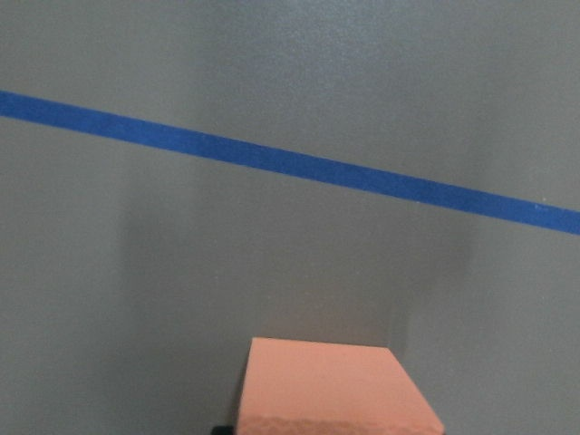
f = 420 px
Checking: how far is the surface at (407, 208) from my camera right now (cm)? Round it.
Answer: approx. 18cm
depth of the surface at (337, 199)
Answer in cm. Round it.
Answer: approx. 18cm
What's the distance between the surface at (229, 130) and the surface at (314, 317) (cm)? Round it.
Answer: approx. 9cm
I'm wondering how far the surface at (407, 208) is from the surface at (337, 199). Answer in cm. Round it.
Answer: approx. 3cm
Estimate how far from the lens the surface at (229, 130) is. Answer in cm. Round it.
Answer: approx. 17cm
